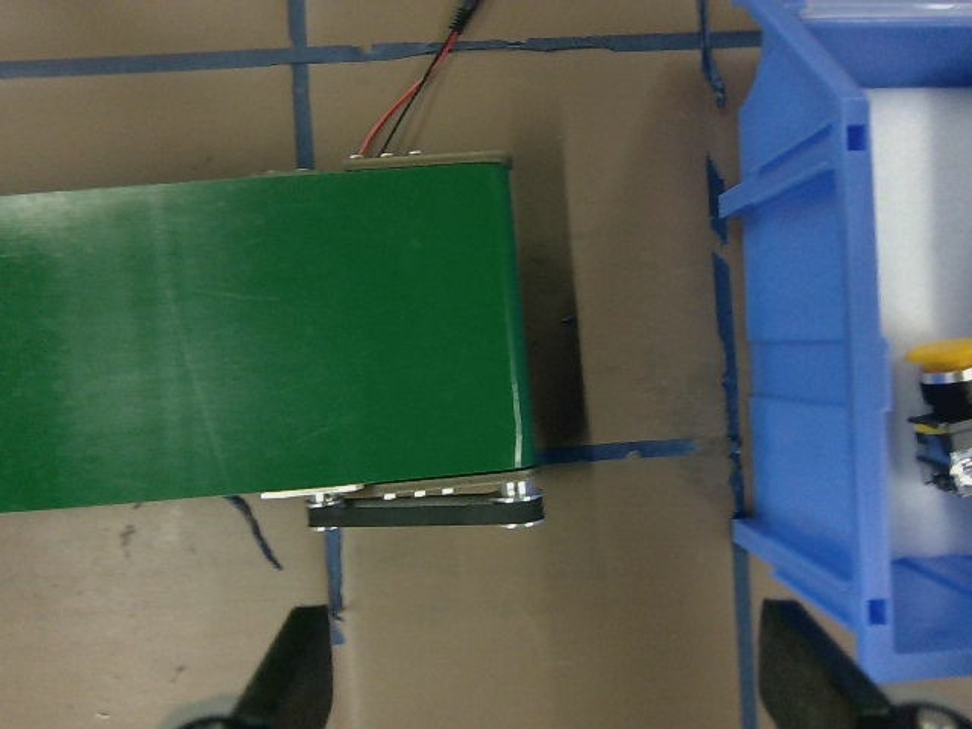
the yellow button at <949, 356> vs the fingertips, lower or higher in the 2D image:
higher
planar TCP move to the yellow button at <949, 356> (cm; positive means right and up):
(23, 4)
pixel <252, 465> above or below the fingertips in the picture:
above
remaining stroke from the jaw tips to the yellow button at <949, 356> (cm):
21
